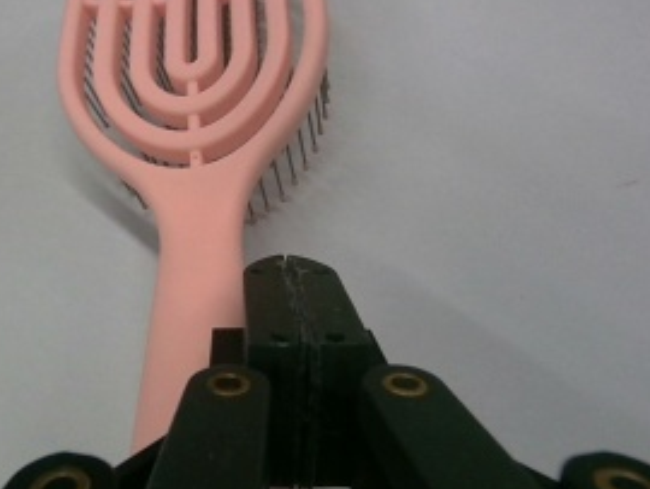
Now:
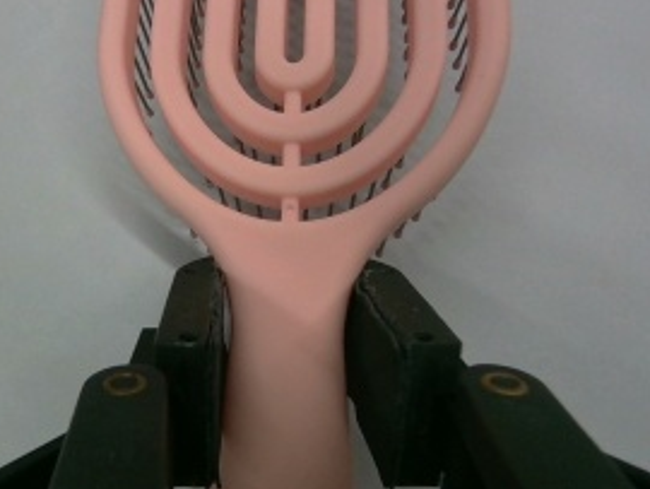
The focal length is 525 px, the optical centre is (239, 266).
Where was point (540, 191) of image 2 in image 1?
[429, 170]
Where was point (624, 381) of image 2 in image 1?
[487, 312]
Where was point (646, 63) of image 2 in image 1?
[528, 78]
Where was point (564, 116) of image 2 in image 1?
[455, 116]
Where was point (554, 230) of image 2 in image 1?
[439, 198]
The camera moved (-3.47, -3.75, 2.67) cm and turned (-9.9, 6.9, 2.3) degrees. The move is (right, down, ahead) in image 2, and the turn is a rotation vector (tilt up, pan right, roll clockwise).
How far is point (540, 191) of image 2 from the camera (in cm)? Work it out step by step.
In image 1: (429, 170)
Lens distortion: small
With the camera's turn undone = (429, 170) rotated by (9.9, -6.9, -2.3) degrees = (362, 71)
Disparity in x = 362 − 540 = -178 px
Pixels from centre = 362 − 239 = 123 px
Depth = (focal length × move right − pixels from centre × move ahead) ÷ disparity = (525 × (-3.47) − 123 × 2.67) ÷ (-178) = (-1821.75 − 328.41) ÷ (-178) = -2150.16 ÷ (-178) = 12.1 cm
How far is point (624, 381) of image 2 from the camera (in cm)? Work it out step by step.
In image 1: (487, 312)
Lens distortion: small
With the camera's turn undone = (487, 312) rotated by (9.9, -6.9, -2.3) degrees = (413, 213)
Disparity in x = 413 − 624 = -211 px
Pixels from centre = 413 − 239 = 174 px
Depth = (focal length × move right − pixels from centre × move ahead) ÷ disparity = (525 × (-3.47) − 174 × 2.67) ÷ (-211) = (-1821.75 − 464.58) ÷ (-211) = -2286.33 ÷ (-211) = 10.8 cm
